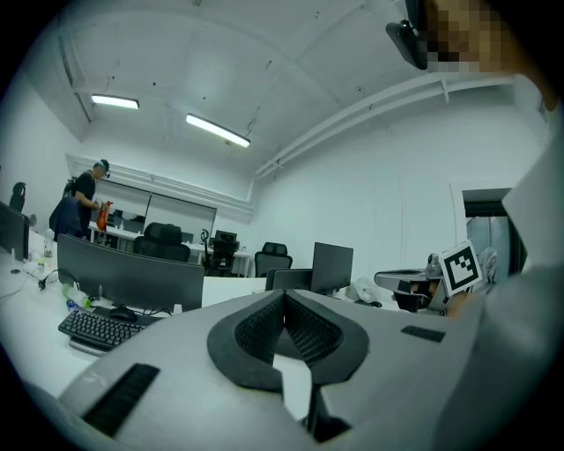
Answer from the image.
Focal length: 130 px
the depth at point column 294, row 127 (feet)? Digits only.
Answer: 7.6
the depth at point column 326, row 109 (feet)? Digits only.
Answer: 5.9
the depth at point column 323, row 200 (feet)? Digits only.
Answer: 6.4
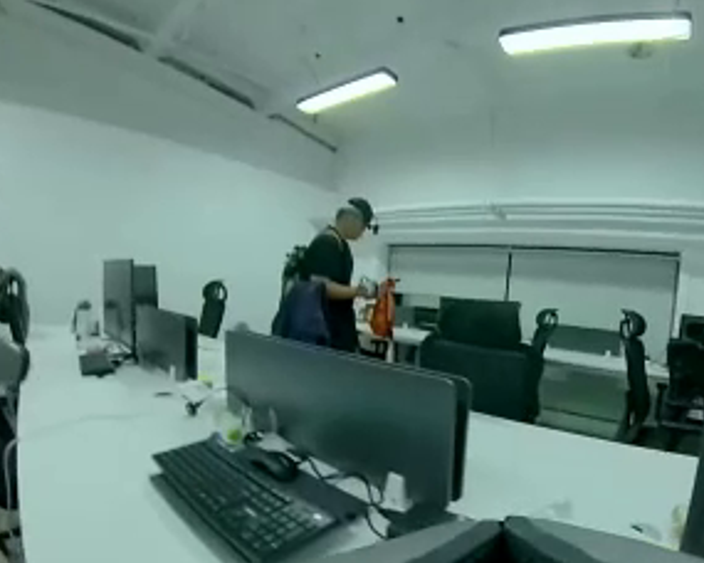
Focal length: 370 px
the depth at point column 453, row 188 (feet)? Digits only.
Answer: 13.3
the depth at point column 428, row 82 (feet)? Digits only.
Answer: 12.0
the depth at point column 658, row 322 (feet)? Digits only.
Answer: 8.4
